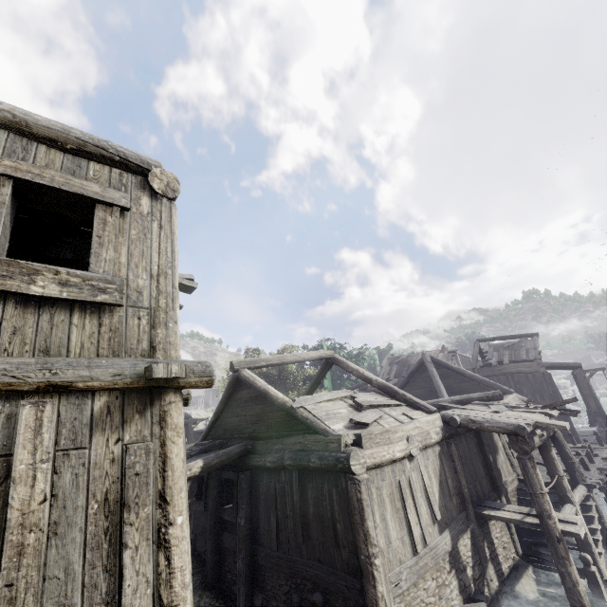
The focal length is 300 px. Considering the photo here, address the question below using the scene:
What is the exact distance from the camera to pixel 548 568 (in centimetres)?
977

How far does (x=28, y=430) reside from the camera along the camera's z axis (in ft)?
7.92

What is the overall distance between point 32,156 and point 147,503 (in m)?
3.76

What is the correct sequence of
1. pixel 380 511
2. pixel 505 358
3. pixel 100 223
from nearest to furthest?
1. pixel 100 223
2. pixel 380 511
3. pixel 505 358

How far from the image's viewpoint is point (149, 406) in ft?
9.82

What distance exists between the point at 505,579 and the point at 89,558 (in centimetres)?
1263

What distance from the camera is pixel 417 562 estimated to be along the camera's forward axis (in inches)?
289

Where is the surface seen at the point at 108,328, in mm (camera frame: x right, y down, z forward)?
(-1984, 256, 3090)

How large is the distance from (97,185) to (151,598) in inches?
159

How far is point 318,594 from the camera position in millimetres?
7156

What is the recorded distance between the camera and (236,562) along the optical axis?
32.1 ft

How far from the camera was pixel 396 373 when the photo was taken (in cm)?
3188

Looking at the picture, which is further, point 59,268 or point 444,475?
point 444,475

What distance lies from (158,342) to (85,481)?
1316 millimetres

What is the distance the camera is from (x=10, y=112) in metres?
3.28

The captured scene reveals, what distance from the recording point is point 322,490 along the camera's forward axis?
25.2 feet

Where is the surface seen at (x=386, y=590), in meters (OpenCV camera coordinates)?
(1.69, 5.83, 6.17)

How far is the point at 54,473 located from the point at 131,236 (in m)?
2.43

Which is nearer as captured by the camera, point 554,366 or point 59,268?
point 59,268

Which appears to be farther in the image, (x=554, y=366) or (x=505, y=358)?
(x=505, y=358)

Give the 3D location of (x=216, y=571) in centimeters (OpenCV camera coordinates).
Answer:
(-295, 912, 1033)

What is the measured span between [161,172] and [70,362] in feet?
8.73

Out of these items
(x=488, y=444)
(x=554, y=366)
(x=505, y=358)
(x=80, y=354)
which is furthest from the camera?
(x=505, y=358)
